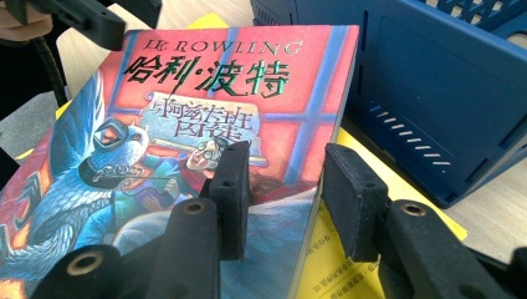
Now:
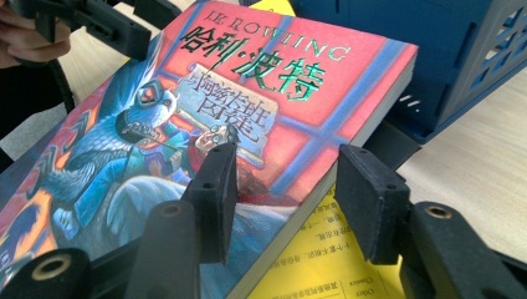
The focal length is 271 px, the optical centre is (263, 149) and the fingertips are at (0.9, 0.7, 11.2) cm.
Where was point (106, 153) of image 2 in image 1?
[81, 209]
